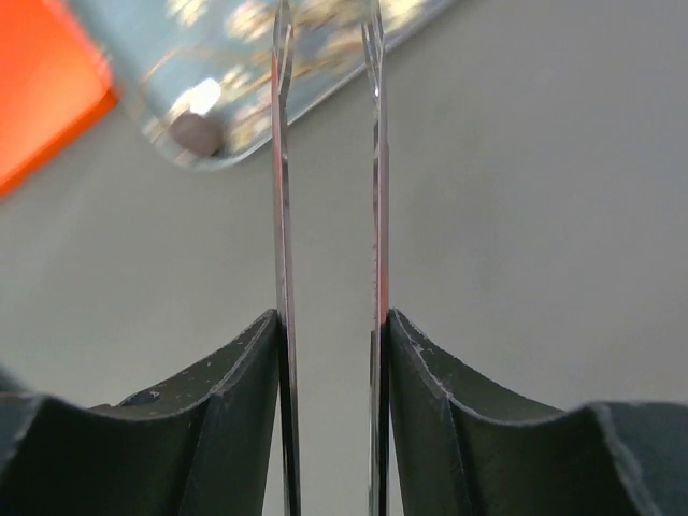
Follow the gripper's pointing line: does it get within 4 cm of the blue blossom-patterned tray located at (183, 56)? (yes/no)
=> No.
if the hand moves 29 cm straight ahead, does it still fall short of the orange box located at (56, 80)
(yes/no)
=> No.
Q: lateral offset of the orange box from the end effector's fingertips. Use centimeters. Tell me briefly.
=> Roughly 19.8 cm left for the orange box.
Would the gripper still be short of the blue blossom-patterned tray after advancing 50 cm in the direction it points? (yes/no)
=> No.
